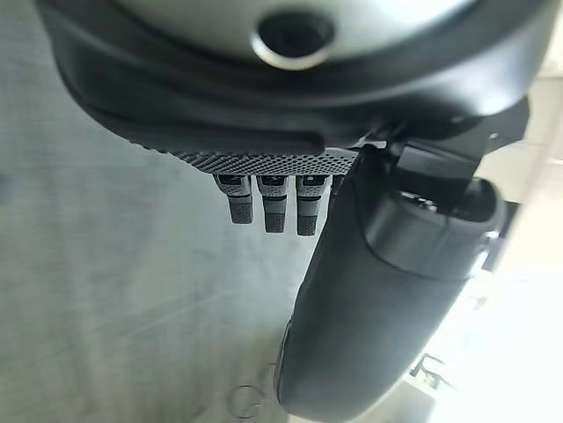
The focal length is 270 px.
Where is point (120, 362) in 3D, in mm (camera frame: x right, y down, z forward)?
(-475, 384, 736)

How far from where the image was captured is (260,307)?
1.221 m

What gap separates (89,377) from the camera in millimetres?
678

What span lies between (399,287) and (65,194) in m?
0.682

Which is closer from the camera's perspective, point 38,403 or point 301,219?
point 301,219

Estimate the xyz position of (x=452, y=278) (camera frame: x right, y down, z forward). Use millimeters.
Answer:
(36, 13, 61)

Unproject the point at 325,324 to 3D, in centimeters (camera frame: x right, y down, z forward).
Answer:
(0.8, 2.7, 7.0)

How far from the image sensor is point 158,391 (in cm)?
87.2

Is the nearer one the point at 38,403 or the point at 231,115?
the point at 231,115

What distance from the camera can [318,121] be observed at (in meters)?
0.062

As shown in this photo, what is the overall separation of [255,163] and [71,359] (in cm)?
81.5

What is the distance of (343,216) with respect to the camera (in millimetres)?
64

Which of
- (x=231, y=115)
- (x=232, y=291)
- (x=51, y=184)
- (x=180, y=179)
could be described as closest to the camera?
(x=231, y=115)

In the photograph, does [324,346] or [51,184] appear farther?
[51,184]

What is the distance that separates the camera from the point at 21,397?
56.7 centimetres

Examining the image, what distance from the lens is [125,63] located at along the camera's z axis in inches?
2.00

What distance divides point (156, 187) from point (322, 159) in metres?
0.690

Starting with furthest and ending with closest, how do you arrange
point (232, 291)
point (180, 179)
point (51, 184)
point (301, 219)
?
point (232, 291)
point (180, 179)
point (51, 184)
point (301, 219)

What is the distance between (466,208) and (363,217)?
0.073 feet

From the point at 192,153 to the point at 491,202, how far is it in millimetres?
78

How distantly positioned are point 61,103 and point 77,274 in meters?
0.355

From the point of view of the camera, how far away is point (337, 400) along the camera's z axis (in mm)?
81

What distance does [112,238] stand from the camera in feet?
2.070
